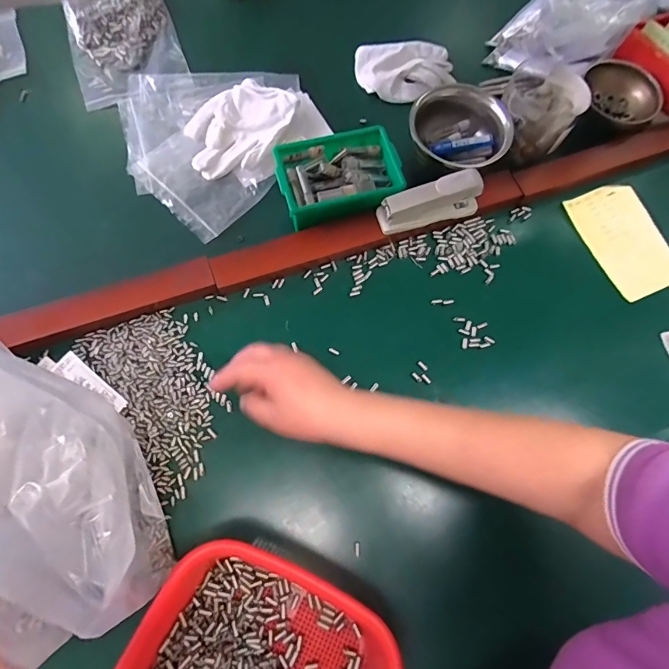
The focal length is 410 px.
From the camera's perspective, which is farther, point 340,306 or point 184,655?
point 340,306

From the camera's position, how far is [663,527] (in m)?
0.235

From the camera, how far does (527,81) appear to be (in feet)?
1.972

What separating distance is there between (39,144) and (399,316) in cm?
58.9

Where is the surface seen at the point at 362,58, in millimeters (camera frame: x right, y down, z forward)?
(42, -409, 602)

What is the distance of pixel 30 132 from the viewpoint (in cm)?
59.0

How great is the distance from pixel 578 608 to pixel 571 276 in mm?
374

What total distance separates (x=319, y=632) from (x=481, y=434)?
0.817 ft

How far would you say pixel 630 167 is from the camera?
1.749 feet

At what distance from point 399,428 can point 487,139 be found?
41.4cm

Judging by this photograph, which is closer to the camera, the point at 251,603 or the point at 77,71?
the point at 251,603

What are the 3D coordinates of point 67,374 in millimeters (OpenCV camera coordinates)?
(-286, 43, 436)

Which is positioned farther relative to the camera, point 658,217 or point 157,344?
point 658,217

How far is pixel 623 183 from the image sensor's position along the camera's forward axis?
1.791 ft

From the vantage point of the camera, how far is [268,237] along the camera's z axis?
523mm

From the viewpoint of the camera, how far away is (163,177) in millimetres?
525

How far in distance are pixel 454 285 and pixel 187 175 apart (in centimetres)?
37.2

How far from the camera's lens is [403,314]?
49.5cm

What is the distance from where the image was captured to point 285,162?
1.639ft

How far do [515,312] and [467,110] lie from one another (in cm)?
28.0

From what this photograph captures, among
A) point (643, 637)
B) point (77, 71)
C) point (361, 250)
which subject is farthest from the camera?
point (77, 71)

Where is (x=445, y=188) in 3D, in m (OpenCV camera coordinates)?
(0.127, -0.167, 0.465)

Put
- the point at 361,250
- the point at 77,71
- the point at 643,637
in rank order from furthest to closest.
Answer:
the point at 77,71 → the point at 361,250 → the point at 643,637
